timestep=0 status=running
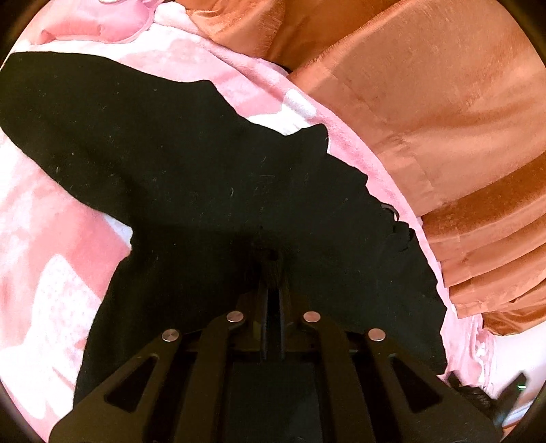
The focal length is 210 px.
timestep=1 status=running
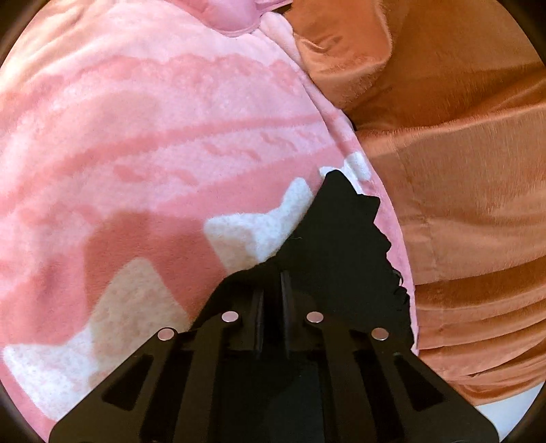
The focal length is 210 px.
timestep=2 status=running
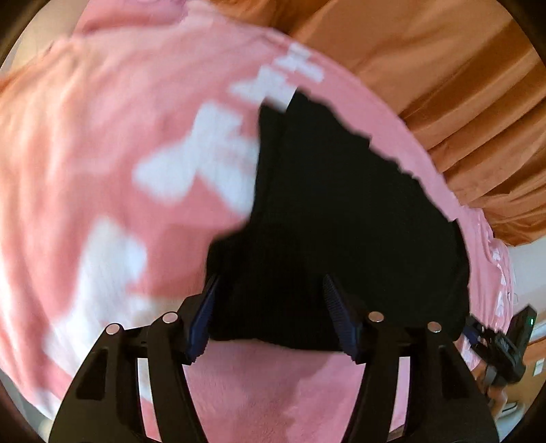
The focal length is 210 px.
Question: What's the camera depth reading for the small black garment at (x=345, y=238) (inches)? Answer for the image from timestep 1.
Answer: 7.5 inches

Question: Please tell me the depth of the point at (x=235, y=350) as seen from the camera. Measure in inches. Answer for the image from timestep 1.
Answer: 2.5 inches

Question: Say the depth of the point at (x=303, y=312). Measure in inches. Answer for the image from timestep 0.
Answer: 3.3 inches

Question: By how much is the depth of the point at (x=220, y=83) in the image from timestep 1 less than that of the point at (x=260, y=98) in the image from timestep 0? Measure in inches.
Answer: 2.4 inches

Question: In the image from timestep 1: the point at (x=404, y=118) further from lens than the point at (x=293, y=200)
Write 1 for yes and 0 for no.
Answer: 1

